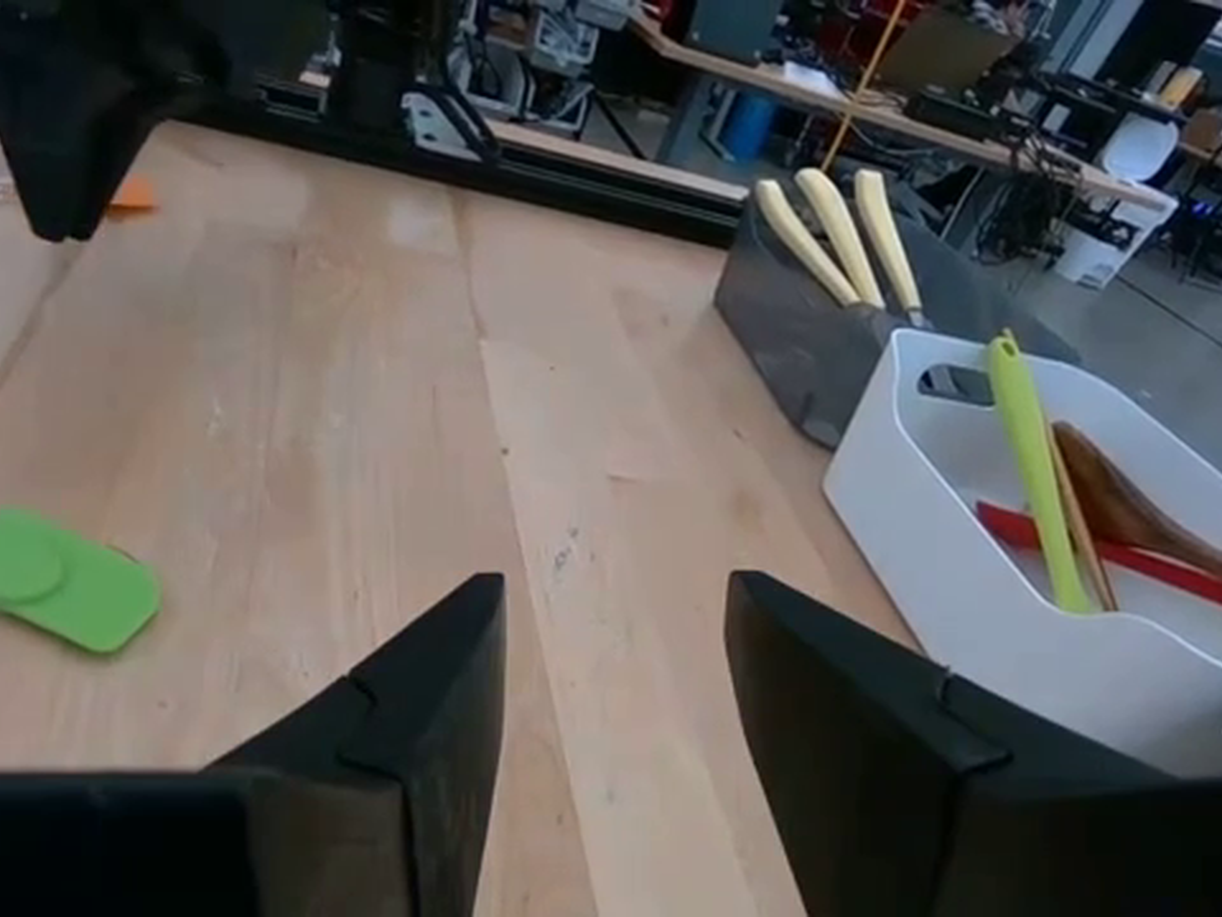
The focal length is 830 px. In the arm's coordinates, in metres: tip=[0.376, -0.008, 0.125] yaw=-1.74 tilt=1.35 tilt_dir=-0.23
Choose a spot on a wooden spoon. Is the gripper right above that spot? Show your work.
Wooden spoon: at (1126, 520)
Where the gripper would land: below the image
Error right in the image ≈ 0.264 m
Error up in the image ≈ 0.194 m
Image right, in the arm's axes = (cos(yaw), sin(yaw)) = (cos(-1.74), sin(-1.74)) = (-0.168, -0.986)
Image up, in the arm's axes = (-sin(yaw), cos(yaw)) = (0.986, -0.168)
Move = error right × image right + error up × image up = 0.264 × (-0.168, -0.986) + 0.194 × (0.986, -0.168) = (0.147, -0.293) m
Goal = tip + move = (0.376, -0.008) + (0.147, -0.293) = (0.523, -0.301) m
Distance to move = √(0.147² + (-0.293)²) = 0.328 m
Lined up (within 0.02 m)? 0.328 ≥ 0.02, so no
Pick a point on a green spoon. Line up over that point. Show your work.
Green spoon: at (16, 564)
Where the gripper would land: below the image
Error right in the image ≈ -0.133 m
Error up in the image ≈ 0.097 m
Image right, in the arm's axes = (cos(yaw), sin(yaw)) = (cos(-1.74), sin(-1.74)) = (-0.168, -0.986)
Image up, in the arm's axes = (-sin(yaw), cos(yaw)) = (0.986, -0.168)
Move = error right × image right + error up × image up = -0.133 × (-0.168, -0.986) + 0.097 × (0.986, -0.168) = (0.118, 0.115) m
Goal = tip + move = (0.376, -0.008) + (0.118, 0.115) = (0.494, 0.107) m
Distance to move = √(0.118² + 0.115²) = 0.165 m
Lined up already (within 0.02 m)? 0.165 ≥ 0.02, so no
